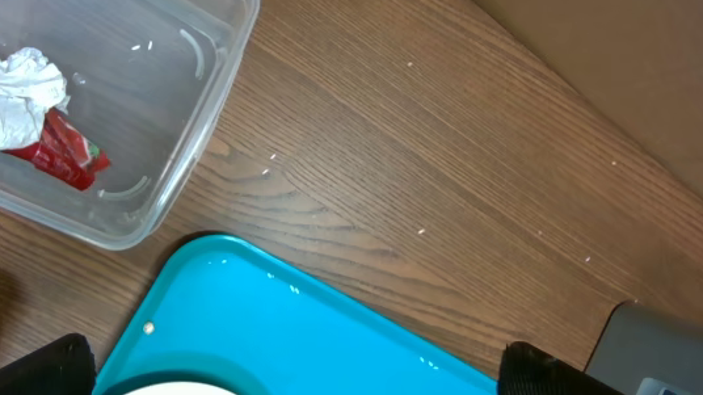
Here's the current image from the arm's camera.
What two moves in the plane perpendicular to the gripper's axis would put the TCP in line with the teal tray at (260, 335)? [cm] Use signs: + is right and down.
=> -3.3, 19.1
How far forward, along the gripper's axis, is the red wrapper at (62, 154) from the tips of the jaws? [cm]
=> 21.1
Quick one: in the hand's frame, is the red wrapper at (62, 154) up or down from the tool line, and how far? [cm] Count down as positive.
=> 2.5
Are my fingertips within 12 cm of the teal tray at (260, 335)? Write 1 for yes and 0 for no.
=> 0
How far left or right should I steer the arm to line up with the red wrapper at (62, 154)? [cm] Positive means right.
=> -16.5
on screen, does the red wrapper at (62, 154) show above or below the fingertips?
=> above
